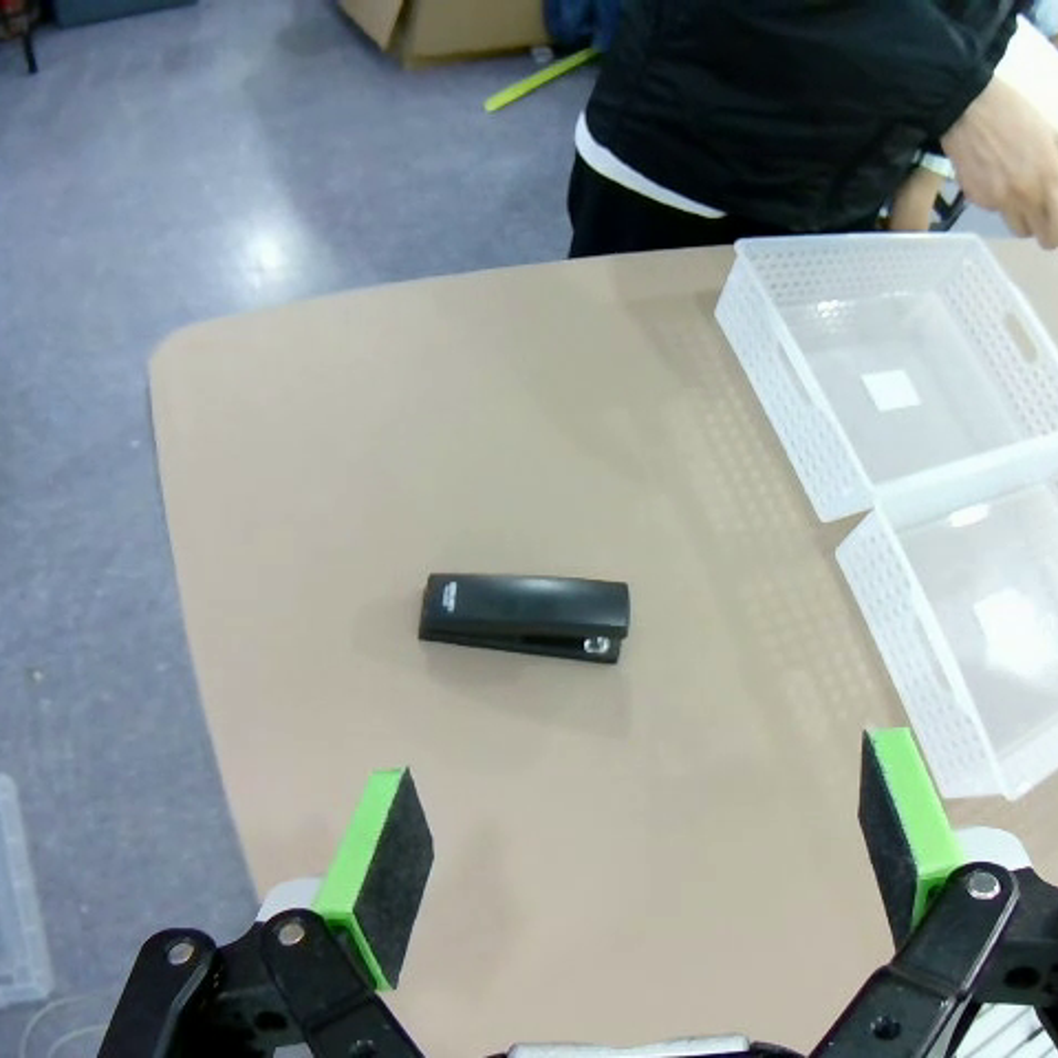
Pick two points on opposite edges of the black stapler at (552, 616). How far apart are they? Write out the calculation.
Real span ≈ 11.3 cm
Opposite edges: (423, 605), (630, 624)
Span in pixels = √((630 − 423)² + (624 − 605)²) = 208 px
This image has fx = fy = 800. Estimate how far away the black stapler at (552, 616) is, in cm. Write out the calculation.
Depth = focal length × real span ÷ span in pixels = 800 × 11.3 ÷ 208 = 43.5 cm
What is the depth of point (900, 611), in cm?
49.0
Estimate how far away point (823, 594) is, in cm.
53.7
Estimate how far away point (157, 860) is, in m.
1.10
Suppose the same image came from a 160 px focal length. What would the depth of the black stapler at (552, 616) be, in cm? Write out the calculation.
Depth = focal length × real span ÷ span in pixels = 160 × 11.3 ÷ 208 = 8.7 cm
